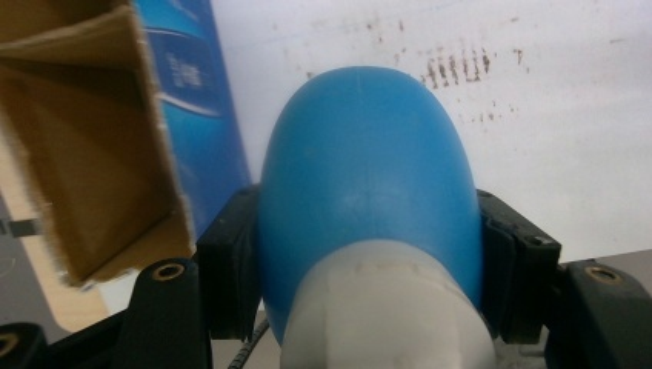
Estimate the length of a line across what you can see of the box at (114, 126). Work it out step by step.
Physical span: about 16.6 cm
Endpoints: (13, 149), (229, 100)
Span in pixels = sqrt((229 - 13)^2 + (149 - 100)^2) = 221 px
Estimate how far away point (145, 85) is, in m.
0.347
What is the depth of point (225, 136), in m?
0.307
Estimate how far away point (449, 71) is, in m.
0.342
